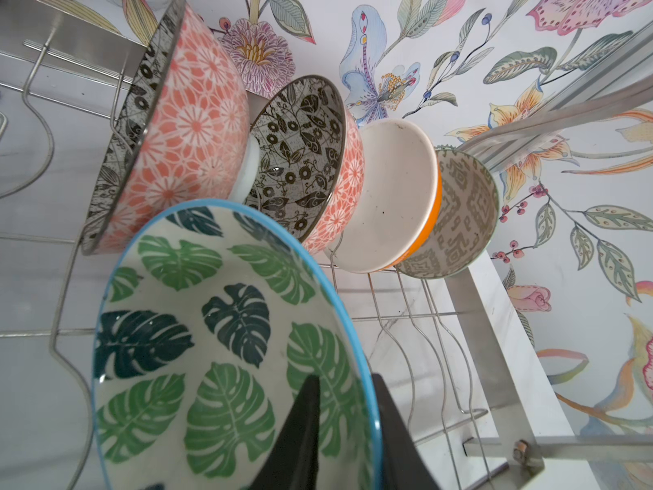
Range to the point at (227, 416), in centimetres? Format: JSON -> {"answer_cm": 11.8}
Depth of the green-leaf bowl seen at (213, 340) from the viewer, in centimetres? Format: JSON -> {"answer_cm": 12.7}
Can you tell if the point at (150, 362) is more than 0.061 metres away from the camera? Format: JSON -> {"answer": true}
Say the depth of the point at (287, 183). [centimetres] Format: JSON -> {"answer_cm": 22.5}
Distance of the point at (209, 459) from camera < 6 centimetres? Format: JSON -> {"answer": false}
